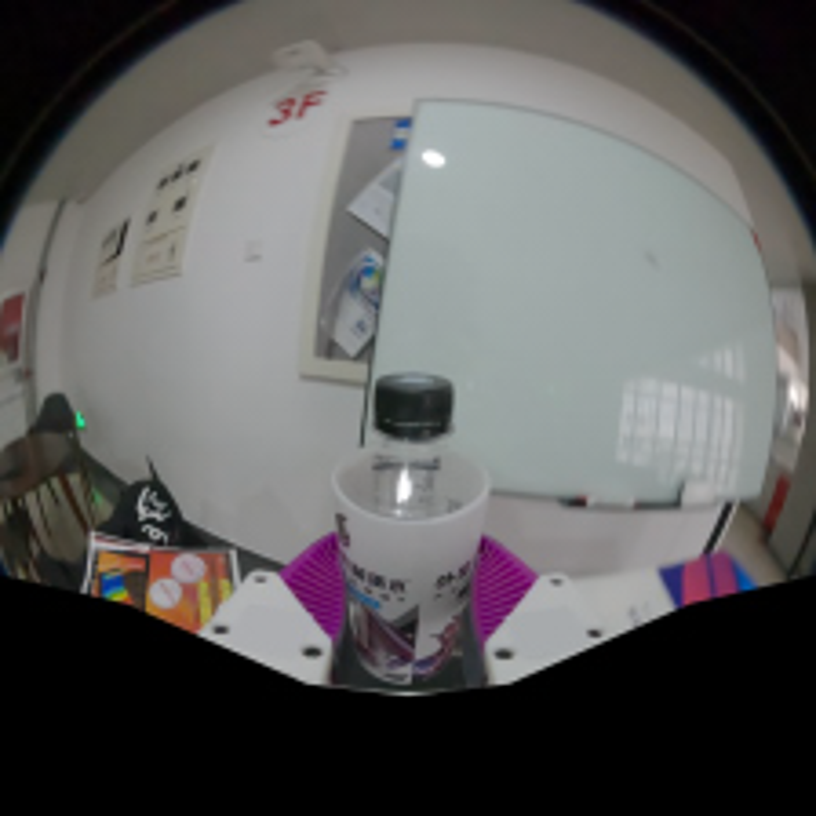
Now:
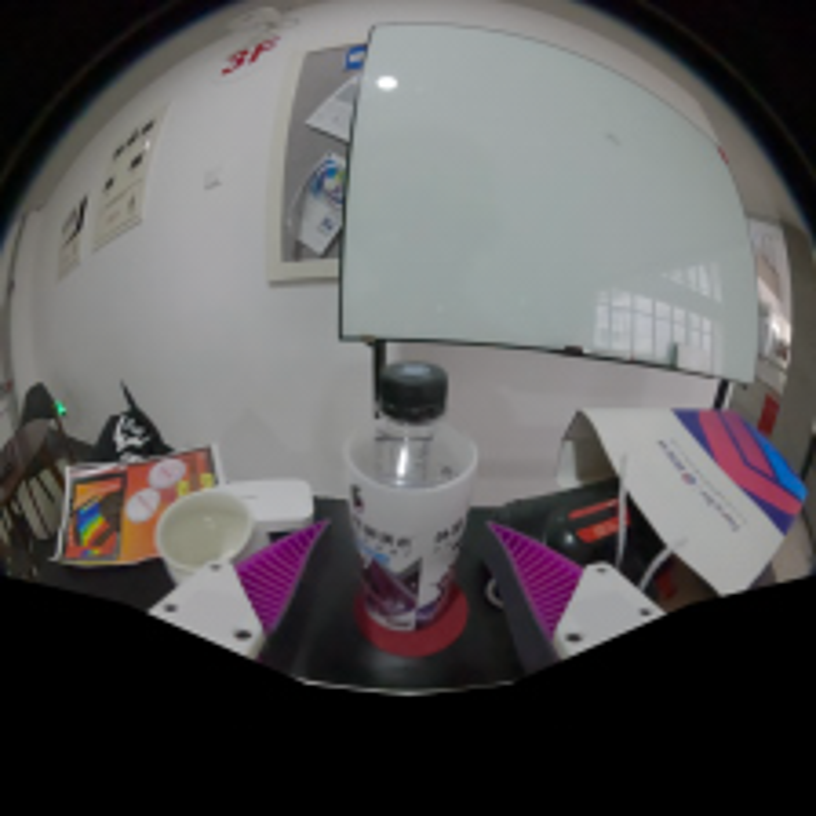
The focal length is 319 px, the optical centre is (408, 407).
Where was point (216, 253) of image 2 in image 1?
[251, 331]
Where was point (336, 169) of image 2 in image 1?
[374, 268]
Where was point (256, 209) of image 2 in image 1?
[294, 296]
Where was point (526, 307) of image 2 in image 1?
[539, 458]
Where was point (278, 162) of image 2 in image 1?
[318, 249]
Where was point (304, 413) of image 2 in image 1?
[319, 503]
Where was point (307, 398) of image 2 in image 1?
[324, 491]
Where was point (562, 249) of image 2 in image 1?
[583, 398]
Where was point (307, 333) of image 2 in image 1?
[331, 430]
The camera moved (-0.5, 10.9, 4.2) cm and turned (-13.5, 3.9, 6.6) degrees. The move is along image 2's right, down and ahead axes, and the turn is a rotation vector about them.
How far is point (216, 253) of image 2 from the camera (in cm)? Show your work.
In image 1: (251, 331)
Lens distortion: too large to triangulate
Depth ≈ 87.4 cm
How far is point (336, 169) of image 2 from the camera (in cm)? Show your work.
In image 1: (374, 268)
Lens distortion: too large to triangulate
Depth ≈ 74.9 cm
